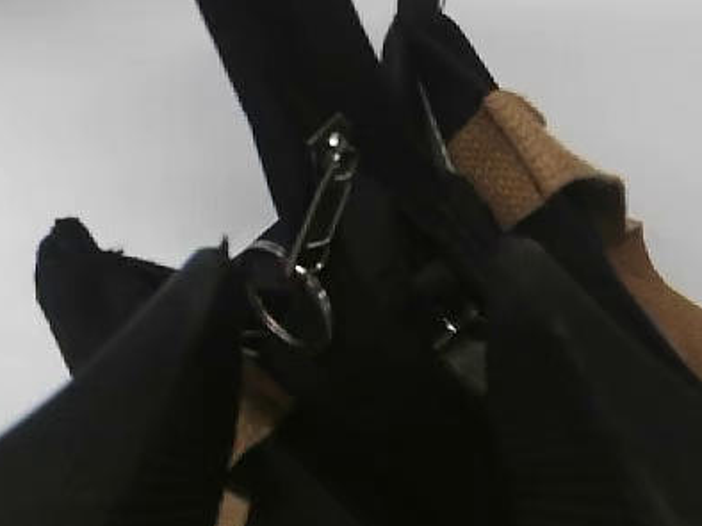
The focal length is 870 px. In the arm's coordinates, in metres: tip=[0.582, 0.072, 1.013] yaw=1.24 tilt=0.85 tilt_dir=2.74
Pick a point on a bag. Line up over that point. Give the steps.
Bag: at (629, 462)
Spot straight below the gripper: (315, 452)
Offset right in the picture ≈ 0.017 m
Offset up in the picture ≈ -0.022 m
Picture right, in the arm's axes = (cos(yaw), sin(yaw)) = (cos(1.24), sin(1.24)) = (0.325, 0.946)
Picture up, in the arm's axes = (-sin(yaw), cos(yaw)) = (-0.946, 0.325)
Move = offset right * picture right + offset up * picture up = 0.017 * (0.325, 0.946) + (-0.022) * (-0.946, 0.325) = (0.026, 0.009) m
Goal = tip + move = (0.582, 0.072) + (0.026, 0.009) = (0.608, 0.081) m
Length of the move = sqrt(0.026^2 + 0.009^2) = 0.028 m
Lined up to begin with (within 0.02 m)? 0.028 >= 0.02, so no
